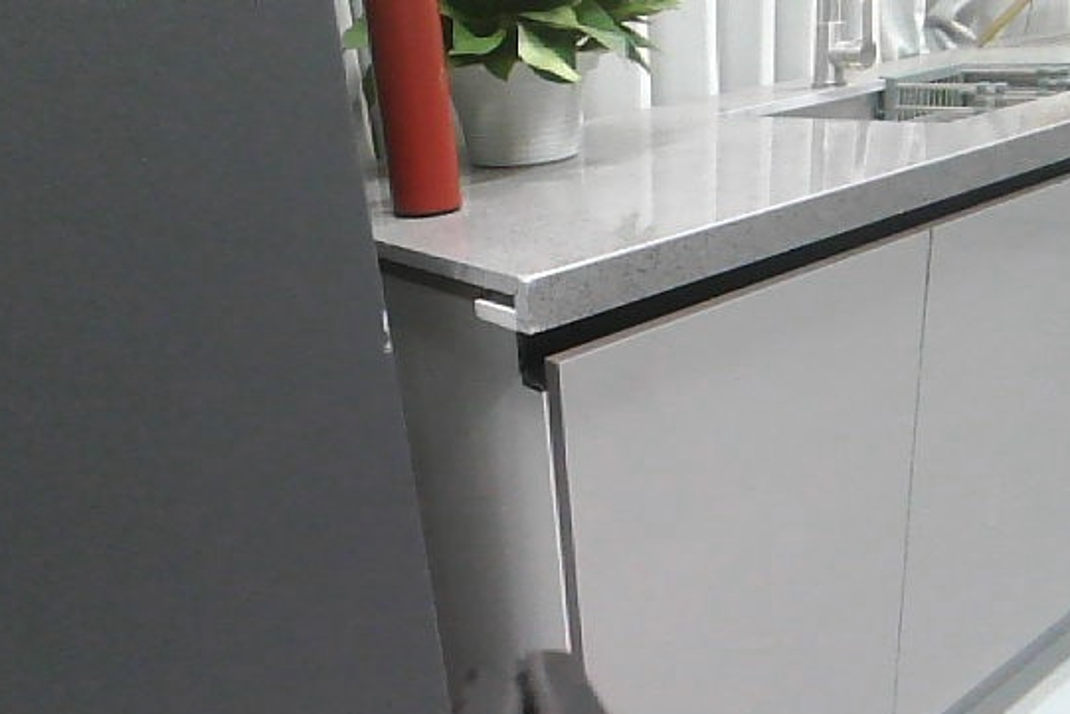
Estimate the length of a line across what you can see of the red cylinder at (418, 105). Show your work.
Real size ≈ 6.5 cm
Edge pixels: (379, 111), (452, 101)
Size in the image = √((452 − 379)² + (111 − 101)²) = 74 px
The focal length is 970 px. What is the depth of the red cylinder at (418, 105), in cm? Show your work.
Distance = focal length × real size / size in the image = 970 × 6.5 / 74 = 85.2 cm
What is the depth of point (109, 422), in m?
0.472
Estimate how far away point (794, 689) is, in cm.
107.3
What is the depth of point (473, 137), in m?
1.118
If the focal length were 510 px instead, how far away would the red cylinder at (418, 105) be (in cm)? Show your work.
Distance = focal length × real size / size in the image = 510 × 6.5 / 74 = 44.8 cm
